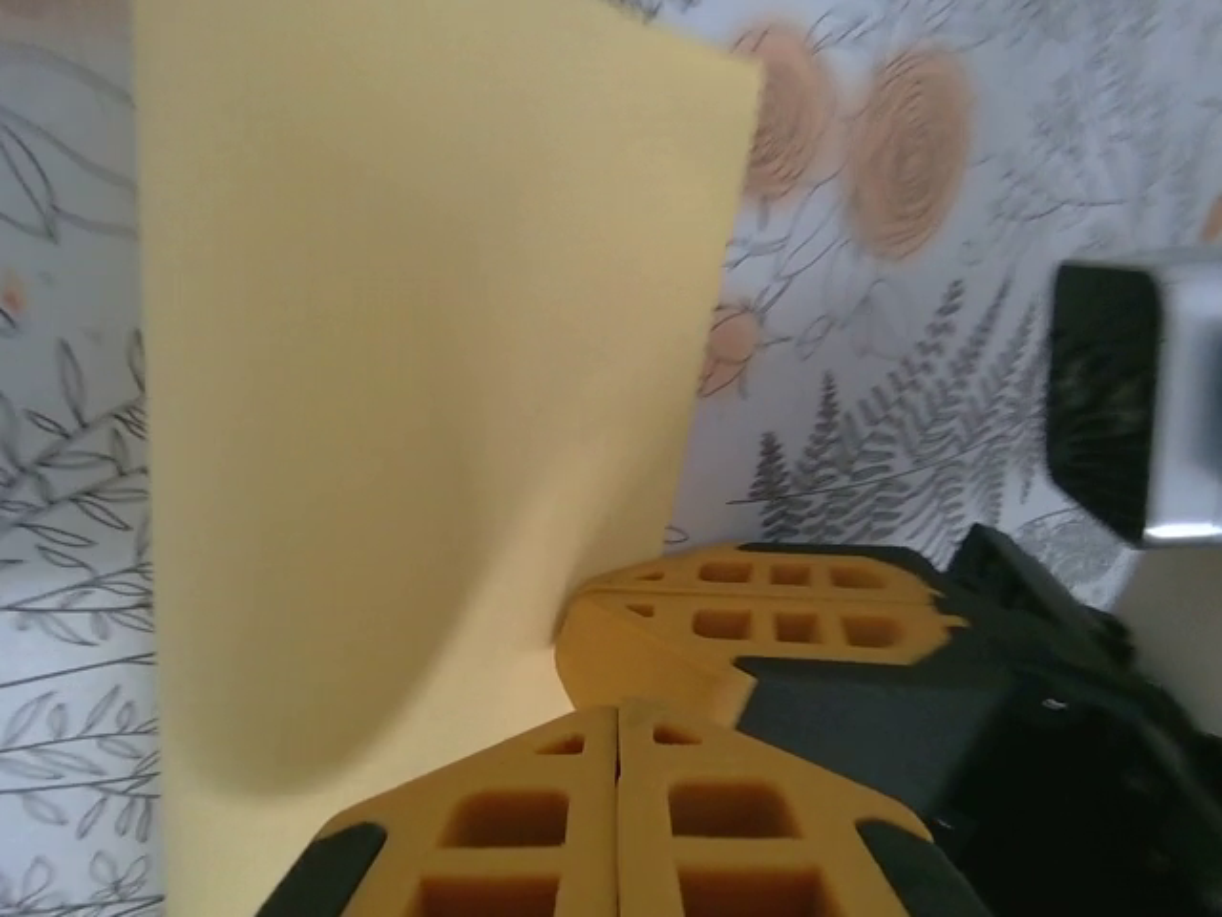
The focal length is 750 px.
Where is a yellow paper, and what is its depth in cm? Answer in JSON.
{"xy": [434, 224], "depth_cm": 9.9}
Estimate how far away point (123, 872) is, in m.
0.108
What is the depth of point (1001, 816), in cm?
11.5
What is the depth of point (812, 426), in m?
0.162
